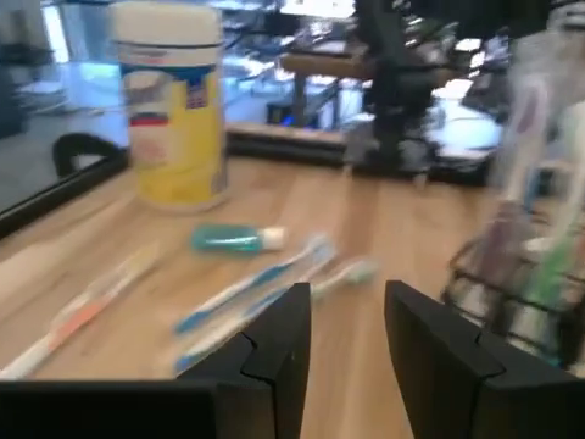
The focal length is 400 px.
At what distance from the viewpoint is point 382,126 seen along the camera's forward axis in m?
0.57

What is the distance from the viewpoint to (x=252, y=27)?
13.037 feet

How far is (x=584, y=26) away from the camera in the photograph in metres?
0.30

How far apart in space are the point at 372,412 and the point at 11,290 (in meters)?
0.30

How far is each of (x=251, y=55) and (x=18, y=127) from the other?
2.20 metres

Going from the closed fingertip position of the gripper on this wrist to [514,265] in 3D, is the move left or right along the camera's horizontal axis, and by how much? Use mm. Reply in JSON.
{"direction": "right", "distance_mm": 113}

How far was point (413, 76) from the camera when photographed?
51.6 centimetres

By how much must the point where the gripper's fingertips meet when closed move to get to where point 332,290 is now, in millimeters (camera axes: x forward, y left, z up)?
(239, -19, -43)

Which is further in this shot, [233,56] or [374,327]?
[233,56]

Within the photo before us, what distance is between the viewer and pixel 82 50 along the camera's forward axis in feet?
15.10

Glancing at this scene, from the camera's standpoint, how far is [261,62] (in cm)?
412.2

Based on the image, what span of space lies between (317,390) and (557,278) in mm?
159

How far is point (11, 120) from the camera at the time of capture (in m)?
3.23

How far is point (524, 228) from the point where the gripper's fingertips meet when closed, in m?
0.16

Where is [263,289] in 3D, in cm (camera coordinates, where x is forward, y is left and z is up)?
(34.4, 2.4, -6.1)

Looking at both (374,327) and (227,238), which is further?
(227,238)

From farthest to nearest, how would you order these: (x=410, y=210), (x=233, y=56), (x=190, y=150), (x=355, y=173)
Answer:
(x=233, y=56), (x=355, y=173), (x=410, y=210), (x=190, y=150)

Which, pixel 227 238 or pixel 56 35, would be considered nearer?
pixel 227 238

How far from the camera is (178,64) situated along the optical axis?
38.5 centimetres

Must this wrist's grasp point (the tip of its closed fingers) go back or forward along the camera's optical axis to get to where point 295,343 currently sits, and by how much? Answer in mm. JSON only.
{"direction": "back", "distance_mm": 37}

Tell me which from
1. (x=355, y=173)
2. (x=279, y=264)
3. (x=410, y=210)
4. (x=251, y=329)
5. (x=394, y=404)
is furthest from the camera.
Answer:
(x=355, y=173)

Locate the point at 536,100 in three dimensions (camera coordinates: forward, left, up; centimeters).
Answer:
(20.7, -13.4, 6.5)

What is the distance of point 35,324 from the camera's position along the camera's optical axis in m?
0.30

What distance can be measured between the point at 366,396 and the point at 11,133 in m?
3.86

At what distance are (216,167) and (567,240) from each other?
355 millimetres

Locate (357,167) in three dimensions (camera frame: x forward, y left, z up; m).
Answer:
(0.581, -0.097, 0.077)

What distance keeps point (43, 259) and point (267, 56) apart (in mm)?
4058
